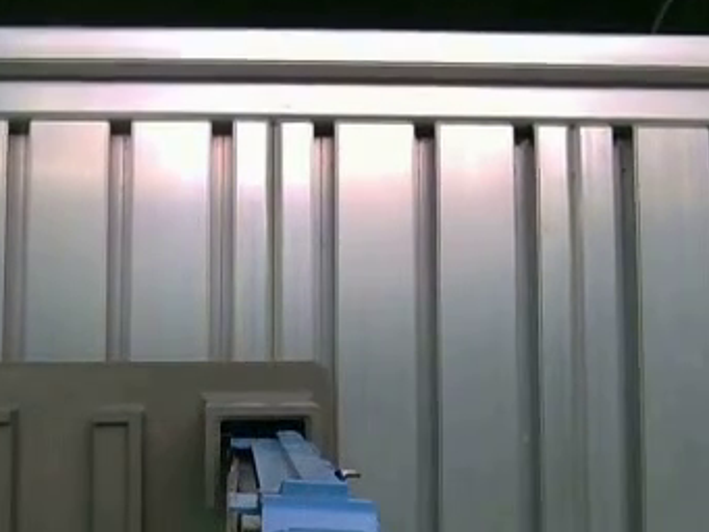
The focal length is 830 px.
Guess how far the surface at (x=98, y=366) is from the lens.
[A] 135 mm
[B] 293 mm
[C] 63 mm
=> B
Any idea how far the surface at (x=342, y=23) is from the surface at (x=622, y=3)?
[A] 786 mm
[B] 384 mm
[C] 3288 mm
[D] 1607 mm
=> B
Which is farther from the spot the photo was taken from, the surface at (x=622, y=3) or the surface at (x=217, y=237)?
[A] the surface at (x=622, y=3)
[B] the surface at (x=217, y=237)
=> A
Could you estimate how far the surface at (x=115, y=19) is from the camera?
[A] 533 mm
[B] 1084 mm
=> B
Which one is more distant from the lens: the surface at (x=662, y=402) or the surface at (x=342, y=23)?
[A] the surface at (x=662, y=402)
[B] the surface at (x=342, y=23)
=> B
Measure the surface at (x=217, y=237) to the surface at (x=98, y=366), straight line.
[A] 67 mm
[B] 143 mm
=> A
depth of the surface at (x=244, y=5)
[A] 1108 mm
[B] 1929 mm
=> A
Between the surface at (x=662, y=402) and the surface at (x=244, y=5), how far is it?
[A] 911 mm
[B] 530 mm
=> A
